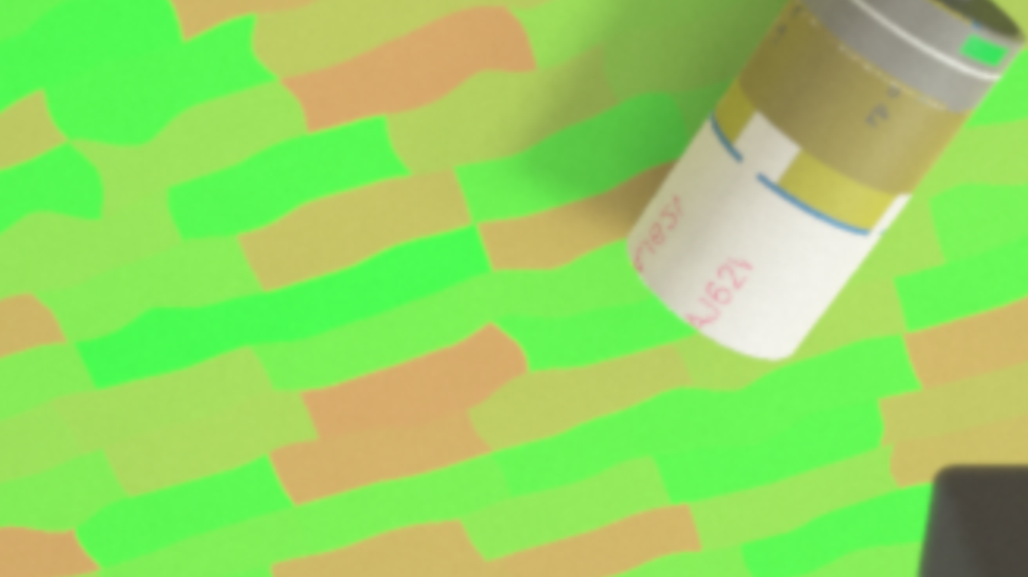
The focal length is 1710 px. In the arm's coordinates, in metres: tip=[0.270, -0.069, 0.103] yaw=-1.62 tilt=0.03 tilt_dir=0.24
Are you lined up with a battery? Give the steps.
Battery: at (819, 139)
Spot straight below the gripper: (462, 41)
Offset right in the image ≈ 0.042 m
Offset up in the image ≈ -0.002 m
Image right, in the arm's axes = (cos(yaw), sin(yaw)) = (cos(-1.62), sin(-1.62)) = (-0.049, -0.999)
Image up, in the arm's axes = (-sin(yaw), cos(yaw)) = (0.999, -0.049)
Move = offset right × image right + offset up × image up = 0.042 × (-0.049, -0.999) + (-0.002) × (0.999, -0.049) = (-0.004, -0.042) m
Goal = tip + move = (0.270, -0.069) + (-0.004, -0.042) = (0.266, -0.111) m
Length of the move = √((-0.004)² + (-0.042)²) = 0.042 m
Lined up (within 0.02 m)? 0.042 ≥ 0.02, so no
